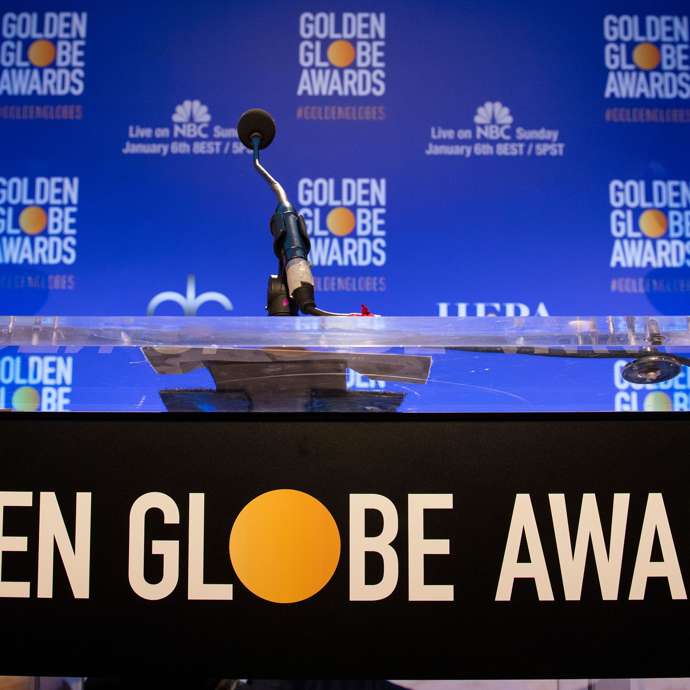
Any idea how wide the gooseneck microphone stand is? 1.6 in
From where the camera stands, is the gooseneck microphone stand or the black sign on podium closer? the black sign on podium
